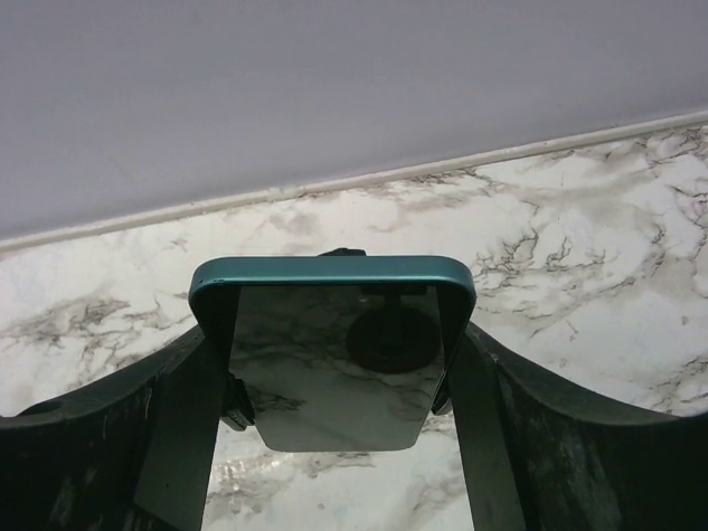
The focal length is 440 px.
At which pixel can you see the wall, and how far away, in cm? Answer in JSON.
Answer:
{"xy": [332, 86], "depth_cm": 30.3}

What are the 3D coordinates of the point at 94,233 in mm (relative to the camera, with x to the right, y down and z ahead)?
(-239, -30, 403)

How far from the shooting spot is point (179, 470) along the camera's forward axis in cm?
10.1

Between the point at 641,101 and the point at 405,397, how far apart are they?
15.00 inches

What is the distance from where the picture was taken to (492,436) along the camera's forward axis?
9.5cm

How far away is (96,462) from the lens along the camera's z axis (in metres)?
0.070

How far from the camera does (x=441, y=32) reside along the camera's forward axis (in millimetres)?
275

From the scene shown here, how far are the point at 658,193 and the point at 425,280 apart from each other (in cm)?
37.8

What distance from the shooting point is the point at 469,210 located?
1.256 feet

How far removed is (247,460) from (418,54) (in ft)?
1.030

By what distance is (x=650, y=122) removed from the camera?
399mm

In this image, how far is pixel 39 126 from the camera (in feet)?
0.953

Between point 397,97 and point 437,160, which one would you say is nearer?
point 397,97

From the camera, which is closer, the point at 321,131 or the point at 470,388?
the point at 470,388

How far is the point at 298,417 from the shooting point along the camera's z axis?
164 millimetres

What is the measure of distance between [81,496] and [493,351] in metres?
0.086

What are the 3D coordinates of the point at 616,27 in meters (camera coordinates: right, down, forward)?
(0.180, -0.163, 0.296)

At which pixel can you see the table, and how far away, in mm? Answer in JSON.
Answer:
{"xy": [578, 221], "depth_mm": 372}

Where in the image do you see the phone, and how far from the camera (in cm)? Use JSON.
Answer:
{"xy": [332, 276], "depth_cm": 9.7}

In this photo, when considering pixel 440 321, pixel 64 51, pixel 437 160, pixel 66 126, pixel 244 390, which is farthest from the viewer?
pixel 437 160
